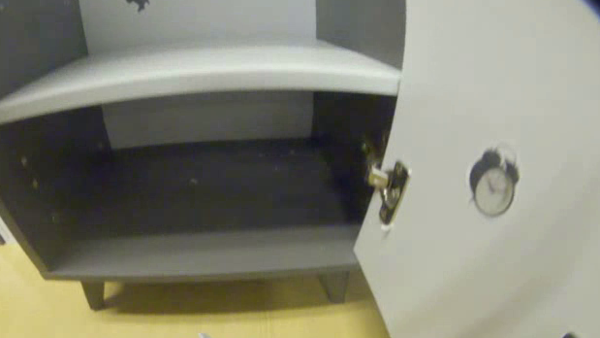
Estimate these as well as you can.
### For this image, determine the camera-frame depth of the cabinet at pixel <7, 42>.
18.2 cm.

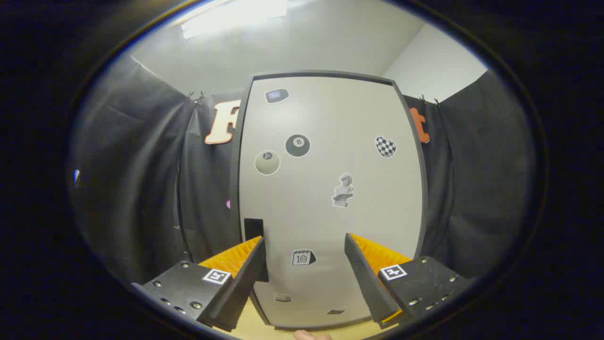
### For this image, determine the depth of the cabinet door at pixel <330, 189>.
24.1 cm.

